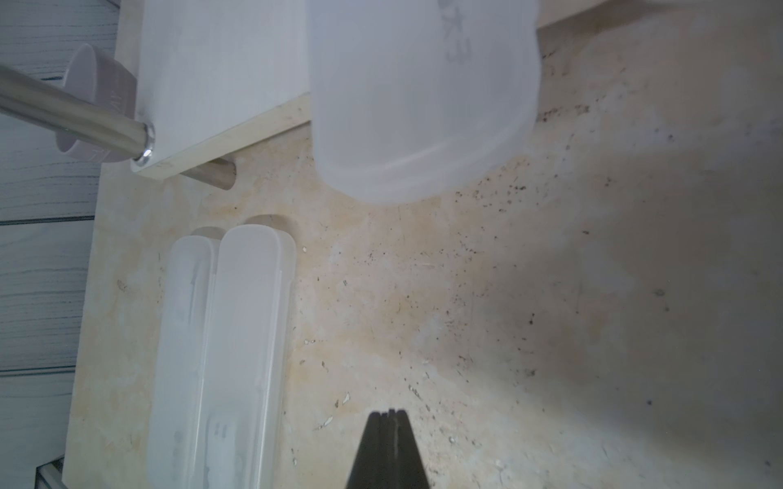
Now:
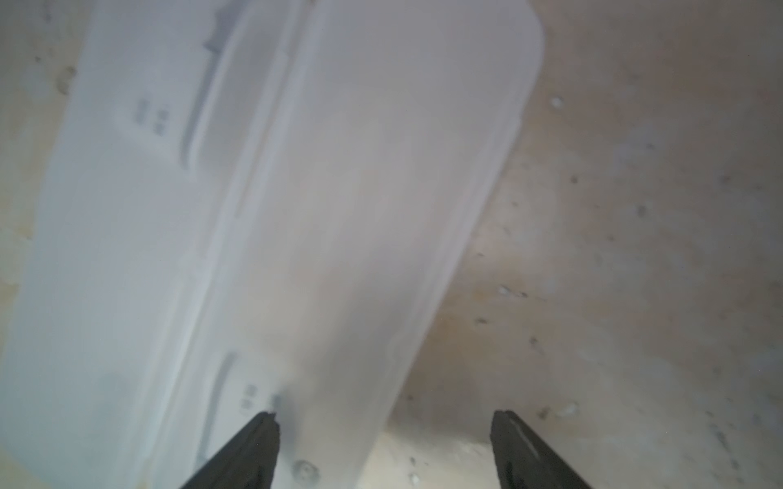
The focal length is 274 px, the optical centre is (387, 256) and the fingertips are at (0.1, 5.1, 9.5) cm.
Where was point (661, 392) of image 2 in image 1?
[380, 373]
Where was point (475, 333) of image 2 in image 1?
[301, 368]
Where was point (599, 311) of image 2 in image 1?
[343, 338]
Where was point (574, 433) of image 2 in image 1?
[352, 411]
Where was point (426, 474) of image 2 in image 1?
[298, 457]
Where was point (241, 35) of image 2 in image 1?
[199, 274]
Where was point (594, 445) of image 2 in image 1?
[361, 415]
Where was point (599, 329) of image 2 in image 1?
[345, 348]
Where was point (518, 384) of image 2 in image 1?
[323, 390]
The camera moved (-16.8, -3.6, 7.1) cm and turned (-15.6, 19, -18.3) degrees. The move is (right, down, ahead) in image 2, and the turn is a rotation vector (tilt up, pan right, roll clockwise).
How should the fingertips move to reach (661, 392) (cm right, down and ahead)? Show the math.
Match in image 1: (380, 373)
Lens distortion: small
With the camera's turn undone = (380, 373) rotated by (15.6, -19, 18.3) degrees = (264, 276)
Parallax in x = 264 - 661 = -397 px
Pixels from centre = 264 - 387 = -123 px
Depth = (focal length * move right - pixels from centre * move ahead) / parallax = (274 * (-16.8) - (-123) * 7.1) / (-397) = (-4603.2 - (-873.3)) / (-397) = -3729.9 / (-397) = 9.4 cm
Right of the camera ~ 9.5 cm
Down from the camera ~ 4.3 cm
Offset = (right, down, depth) - fingertips = (9.5, 4.3, 9.4) - (0.1, 5.1, 9.5) = (9.4, -0.8, -0.1) cm
Between the fingers? no
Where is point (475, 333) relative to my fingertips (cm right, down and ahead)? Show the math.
Match in image 1: (301, 368)
Lens distortion: small
With the camera's turn undone = (301, 368) rotated by (15.6, -19, 18.3) degrees = (170, 250)
Parallax in x = 170 - 475 = -305 px
Pixels from centre = 170 - 387 = -217 px
Depth = (focal length * move right - pixels from centre * move ahead) / parallax = (274 * (-16.8) - (-217) * 7.1) / (-305) = (-4603.2 - (-1540.7)) / (-305) = -3062.5 / (-305) = 10.0 cm
Right of the camera ~ 3.2 cm
Down from the camera ~ 2.6 cm
Offset = (right, down, depth) - fingertips = (3.2, 2.6, 10.0) - (0.1, 5.1, 9.5) = (3.1, -2.5, 0.5) cm
Between the fingers? no
